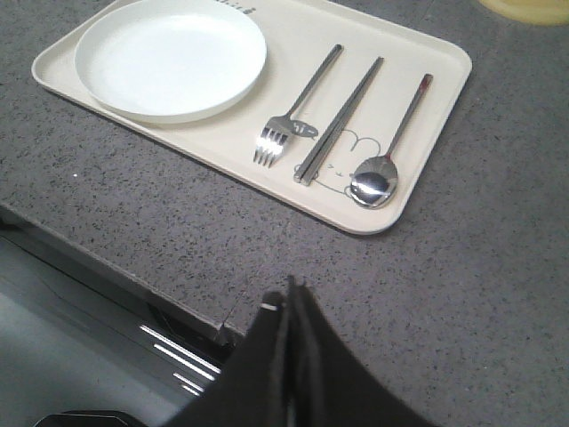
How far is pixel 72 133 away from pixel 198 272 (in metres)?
0.184

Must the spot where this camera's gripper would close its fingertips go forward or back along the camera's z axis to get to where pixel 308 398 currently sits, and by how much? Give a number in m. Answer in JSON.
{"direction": "back", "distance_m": 0.048}

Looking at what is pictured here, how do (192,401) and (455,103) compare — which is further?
(455,103)

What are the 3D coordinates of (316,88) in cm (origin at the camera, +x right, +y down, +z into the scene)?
(3.5, -11.5, 43.8)

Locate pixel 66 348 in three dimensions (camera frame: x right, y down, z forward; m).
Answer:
(-0.526, 0.354, 1.078)

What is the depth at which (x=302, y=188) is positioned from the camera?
0.368m

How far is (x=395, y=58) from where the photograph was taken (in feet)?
1.537

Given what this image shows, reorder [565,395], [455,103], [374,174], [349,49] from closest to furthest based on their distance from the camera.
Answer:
[565,395] → [374,174] → [455,103] → [349,49]

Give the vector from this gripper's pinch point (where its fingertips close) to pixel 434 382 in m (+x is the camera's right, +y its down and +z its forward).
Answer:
(0.095, 0.083, 0.167)

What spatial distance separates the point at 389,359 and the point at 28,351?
1.074m

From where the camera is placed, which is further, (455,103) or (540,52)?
(540,52)

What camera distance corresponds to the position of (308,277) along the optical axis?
323mm

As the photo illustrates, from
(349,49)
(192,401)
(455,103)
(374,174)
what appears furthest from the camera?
(349,49)

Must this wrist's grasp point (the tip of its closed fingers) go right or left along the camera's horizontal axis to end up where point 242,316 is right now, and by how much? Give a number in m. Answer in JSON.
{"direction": "left", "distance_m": 0.030}

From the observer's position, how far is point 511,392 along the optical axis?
0.924ft

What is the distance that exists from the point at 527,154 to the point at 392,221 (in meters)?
0.160

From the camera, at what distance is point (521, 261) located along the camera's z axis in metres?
0.335

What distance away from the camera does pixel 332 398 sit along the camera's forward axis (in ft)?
0.222

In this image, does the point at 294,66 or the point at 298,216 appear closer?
the point at 298,216

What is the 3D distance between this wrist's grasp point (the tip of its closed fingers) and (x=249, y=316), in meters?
0.195

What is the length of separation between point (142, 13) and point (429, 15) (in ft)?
1.075

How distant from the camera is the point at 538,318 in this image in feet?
1.017

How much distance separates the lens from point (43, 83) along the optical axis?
416 millimetres

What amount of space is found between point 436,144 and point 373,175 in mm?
80

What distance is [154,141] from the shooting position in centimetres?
39.3

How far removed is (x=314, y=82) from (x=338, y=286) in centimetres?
21.4

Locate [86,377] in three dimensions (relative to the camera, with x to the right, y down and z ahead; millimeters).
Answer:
(-460, 411, 1042)
